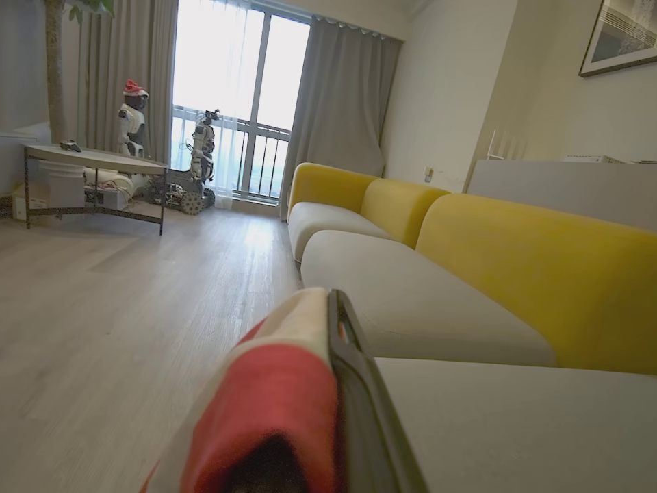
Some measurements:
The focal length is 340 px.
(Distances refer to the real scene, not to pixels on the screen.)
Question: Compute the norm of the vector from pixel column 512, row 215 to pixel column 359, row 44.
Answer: A straight line from pixel column 512, row 215 to pixel column 359, row 44 would be 3.253 metres long.

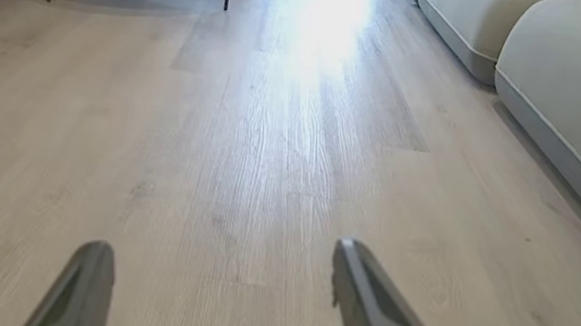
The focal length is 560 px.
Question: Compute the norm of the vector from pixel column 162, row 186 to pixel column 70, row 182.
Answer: A straight line from pixel column 162, row 186 to pixel column 70, row 182 would be 0.177 metres long.

